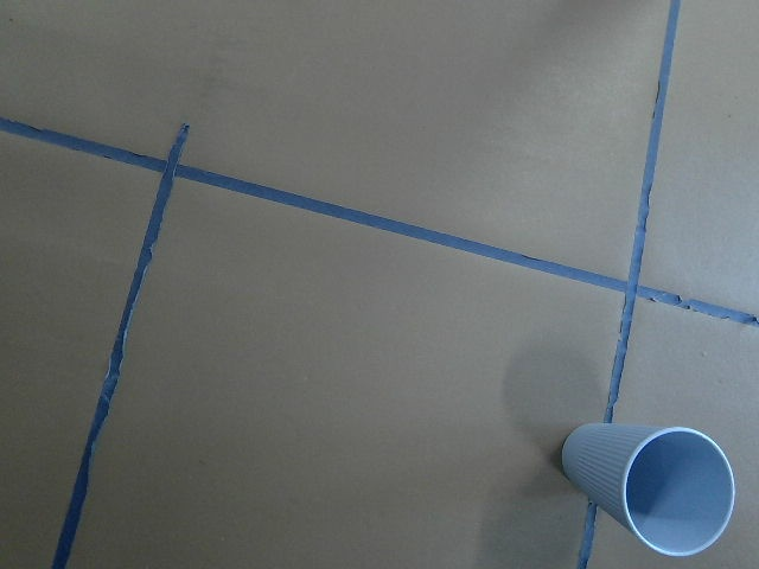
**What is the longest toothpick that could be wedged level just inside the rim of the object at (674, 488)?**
8 centimeters.

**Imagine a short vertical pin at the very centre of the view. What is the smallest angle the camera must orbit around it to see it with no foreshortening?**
79°.

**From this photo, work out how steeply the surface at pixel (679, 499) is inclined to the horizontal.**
82°.

